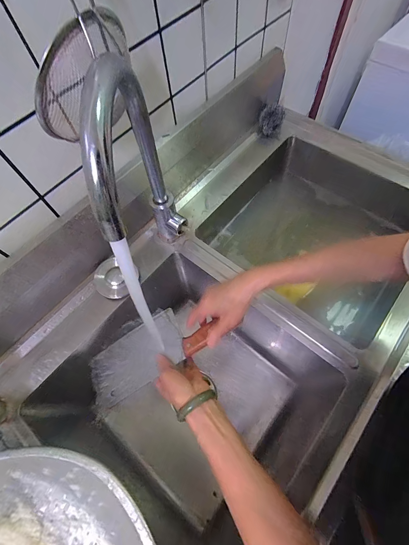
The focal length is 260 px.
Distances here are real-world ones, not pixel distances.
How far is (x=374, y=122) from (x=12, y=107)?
1.29m

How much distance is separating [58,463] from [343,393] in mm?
445

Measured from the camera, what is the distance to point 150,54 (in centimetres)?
41.2

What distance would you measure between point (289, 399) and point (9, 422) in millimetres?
579

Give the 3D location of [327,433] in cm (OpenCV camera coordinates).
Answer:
(19.1, 24.9, 40.7)

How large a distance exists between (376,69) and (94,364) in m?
1.47

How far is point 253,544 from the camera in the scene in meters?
0.28

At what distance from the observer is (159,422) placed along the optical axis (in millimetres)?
630

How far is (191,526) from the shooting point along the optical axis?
0.54m

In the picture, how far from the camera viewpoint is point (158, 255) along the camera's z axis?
567mm

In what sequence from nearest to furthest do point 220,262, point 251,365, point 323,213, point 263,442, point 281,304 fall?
point 281,304 < point 220,262 < point 263,442 < point 251,365 < point 323,213

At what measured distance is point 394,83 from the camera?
1.04 meters

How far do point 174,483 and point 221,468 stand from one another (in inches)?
14.54

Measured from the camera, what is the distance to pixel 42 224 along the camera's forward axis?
0.43 metres

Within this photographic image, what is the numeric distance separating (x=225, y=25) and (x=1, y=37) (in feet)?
1.31

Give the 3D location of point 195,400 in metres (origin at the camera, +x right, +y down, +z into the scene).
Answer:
(-0.013, 0.186, 0.382)

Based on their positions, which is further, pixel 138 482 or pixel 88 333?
pixel 138 482

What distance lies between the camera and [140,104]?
0.30 metres

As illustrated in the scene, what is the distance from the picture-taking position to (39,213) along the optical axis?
41.9 centimetres

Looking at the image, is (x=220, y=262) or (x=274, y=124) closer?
(x=220, y=262)

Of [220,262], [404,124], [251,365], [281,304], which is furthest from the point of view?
[404,124]

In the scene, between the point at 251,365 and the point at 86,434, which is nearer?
the point at 86,434

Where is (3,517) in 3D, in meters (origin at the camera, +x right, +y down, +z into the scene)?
(-0.310, 0.379, 0.406)
